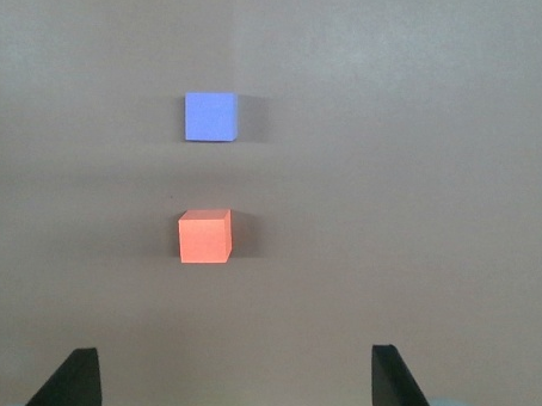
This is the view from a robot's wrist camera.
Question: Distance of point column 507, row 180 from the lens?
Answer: Roughly 63.9 cm.

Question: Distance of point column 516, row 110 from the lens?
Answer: Roughly 61.7 cm.

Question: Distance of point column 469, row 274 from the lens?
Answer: Roughly 67.1 cm.

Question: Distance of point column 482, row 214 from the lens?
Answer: Roughly 65.1 cm.

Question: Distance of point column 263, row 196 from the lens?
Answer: Roughly 66.3 cm.

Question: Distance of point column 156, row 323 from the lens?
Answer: Roughly 71.7 cm.

